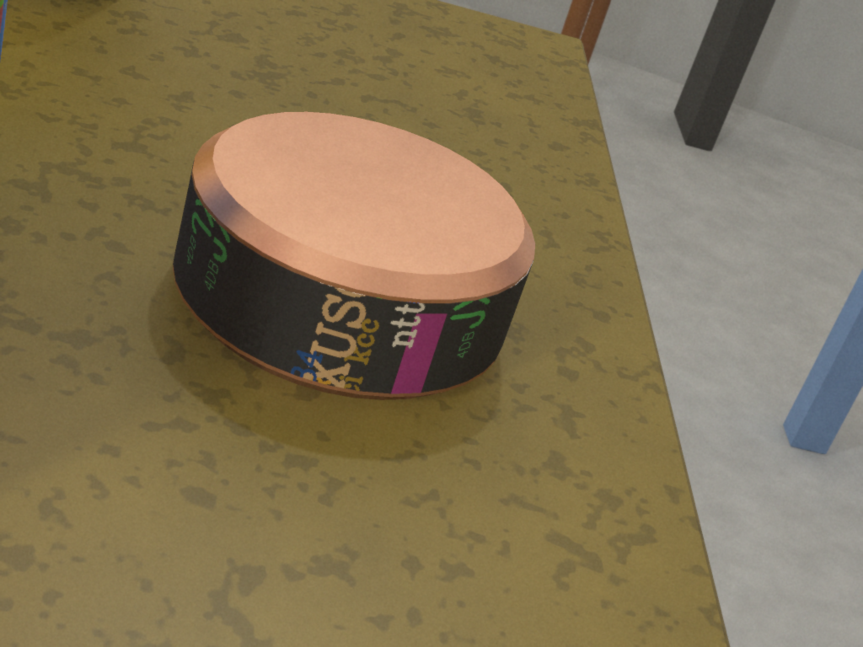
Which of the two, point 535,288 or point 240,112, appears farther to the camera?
point 240,112

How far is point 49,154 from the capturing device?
0.372 metres

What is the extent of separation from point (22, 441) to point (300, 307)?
0.214ft

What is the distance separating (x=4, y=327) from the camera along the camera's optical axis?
0.302m

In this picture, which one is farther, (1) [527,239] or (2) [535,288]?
(2) [535,288]

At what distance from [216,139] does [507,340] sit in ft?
0.298

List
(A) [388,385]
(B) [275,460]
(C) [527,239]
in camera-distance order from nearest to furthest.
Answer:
(B) [275,460]
(A) [388,385]
(C) [527,239]

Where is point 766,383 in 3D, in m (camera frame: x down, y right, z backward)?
(0.088, 0.490, -2.005)

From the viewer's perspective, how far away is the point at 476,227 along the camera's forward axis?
1.073ft

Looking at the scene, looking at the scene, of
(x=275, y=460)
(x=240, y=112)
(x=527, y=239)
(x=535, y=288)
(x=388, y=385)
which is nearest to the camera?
(x=275, y=460)

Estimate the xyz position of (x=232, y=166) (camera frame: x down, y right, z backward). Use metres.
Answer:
(-0.037, -0.046, -0.319)

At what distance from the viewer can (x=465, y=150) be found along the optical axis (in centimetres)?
45.1

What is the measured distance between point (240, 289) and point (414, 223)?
0.044 metres

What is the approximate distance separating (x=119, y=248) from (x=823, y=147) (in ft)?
9.116

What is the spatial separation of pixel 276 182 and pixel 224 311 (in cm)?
3.3

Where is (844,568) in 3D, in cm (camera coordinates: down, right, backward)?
(29.9, 50.5, -167.4)

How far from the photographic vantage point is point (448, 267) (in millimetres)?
307

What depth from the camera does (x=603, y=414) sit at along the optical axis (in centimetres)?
34.0

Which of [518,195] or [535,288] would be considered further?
[518,195]

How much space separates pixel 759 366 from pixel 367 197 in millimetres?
1792

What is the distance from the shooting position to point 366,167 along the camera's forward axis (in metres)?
0.338

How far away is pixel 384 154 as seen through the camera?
347 millimetres

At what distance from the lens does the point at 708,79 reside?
8.747ft
